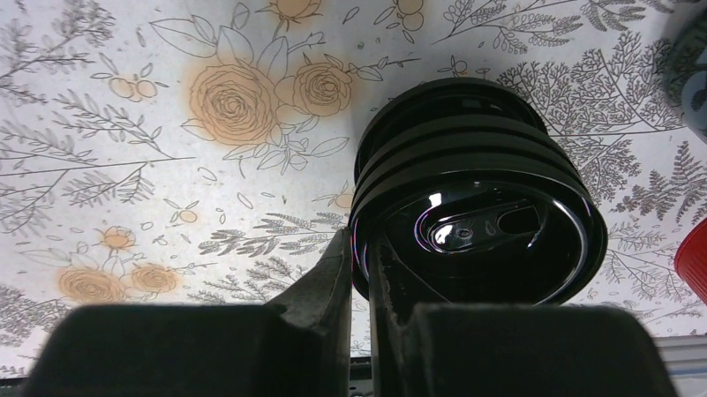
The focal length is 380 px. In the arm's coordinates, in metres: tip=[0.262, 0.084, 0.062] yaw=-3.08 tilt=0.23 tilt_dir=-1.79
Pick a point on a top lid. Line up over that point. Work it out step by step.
Top lid: pixel (480, 229)
Where the gripper would land: (355, 154)
Error right in the image ≈ 0.044 m
Error up in the image ≈ 0.006 m (measured parallel to the ground, though from here the point appears below the landing spot)
Image right, in the arm's axes = (cos(yaw), sin(yaw)) = (cos(-3.08), sin(-3.08)) = (-0.998, -0.062)
Image up, in the arm's axes = (-sin(yaw), cos(yaw)) = (0.062, -0.998)
Move = error right · image right + error up · image up = 0.044 · (-0.998, -0.062) + 0.006 · (0.062, -0.998) = (-0.044, -0.009) m
Goal = tip + move = (0.262, 0.084) + (-0.044, -0.009) = (0.218, 0.075) m
Length of the move = √((-0.044)² + (-0.009)²) = 0.045 m
Lined up already (within 0.02 m)? 0.045 ≥ 0.02, so no
